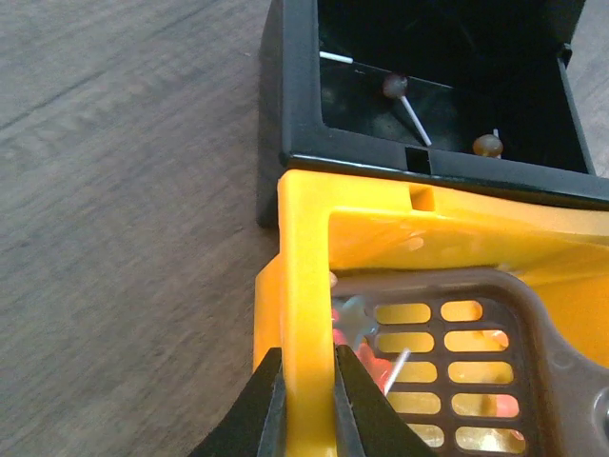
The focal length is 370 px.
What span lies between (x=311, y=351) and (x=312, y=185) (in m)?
0.035

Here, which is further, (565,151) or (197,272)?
(565,151)

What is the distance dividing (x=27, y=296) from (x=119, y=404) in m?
0.048

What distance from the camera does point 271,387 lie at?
7.0 cm

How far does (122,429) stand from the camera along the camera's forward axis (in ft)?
0.400

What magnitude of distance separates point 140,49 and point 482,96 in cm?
18.8

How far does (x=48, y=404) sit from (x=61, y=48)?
5.40 inches

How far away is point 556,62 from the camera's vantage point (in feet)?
0.598

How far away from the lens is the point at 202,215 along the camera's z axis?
15.2cm

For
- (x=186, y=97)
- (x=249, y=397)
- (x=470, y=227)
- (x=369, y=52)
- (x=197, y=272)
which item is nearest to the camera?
(x=249, y=397)

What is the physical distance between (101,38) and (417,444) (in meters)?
0.189

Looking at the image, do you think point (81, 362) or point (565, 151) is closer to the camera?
point (81, 362)

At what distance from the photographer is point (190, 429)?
12.8 centimetres

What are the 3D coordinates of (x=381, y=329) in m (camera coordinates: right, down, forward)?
(0.027, 0.037, 0.141)

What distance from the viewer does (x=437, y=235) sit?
10.2 cm

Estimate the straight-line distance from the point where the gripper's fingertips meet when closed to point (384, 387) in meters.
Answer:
0.056

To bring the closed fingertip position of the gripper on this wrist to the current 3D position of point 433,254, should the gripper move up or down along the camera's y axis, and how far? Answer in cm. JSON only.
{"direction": "up", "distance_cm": 2.7}

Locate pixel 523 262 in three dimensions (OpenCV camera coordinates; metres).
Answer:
(0.076, 0.011, 0.131)

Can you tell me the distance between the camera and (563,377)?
104mm

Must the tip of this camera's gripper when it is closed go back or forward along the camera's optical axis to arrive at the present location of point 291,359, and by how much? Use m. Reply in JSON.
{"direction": "back", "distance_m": 0.022}

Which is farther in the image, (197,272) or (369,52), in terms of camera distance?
(369,52)

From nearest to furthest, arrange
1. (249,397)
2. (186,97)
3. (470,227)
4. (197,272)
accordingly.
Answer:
(249,397) < (470,227) < (197,272) < (186,97)

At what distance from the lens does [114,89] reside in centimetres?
15.6

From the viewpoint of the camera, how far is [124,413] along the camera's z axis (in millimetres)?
123

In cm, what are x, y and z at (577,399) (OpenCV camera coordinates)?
(7.3, 4.6, 10.1)

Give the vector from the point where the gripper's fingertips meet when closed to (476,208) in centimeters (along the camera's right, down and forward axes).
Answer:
(4.3, -4.1, 0.1)

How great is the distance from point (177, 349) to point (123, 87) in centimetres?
11.1
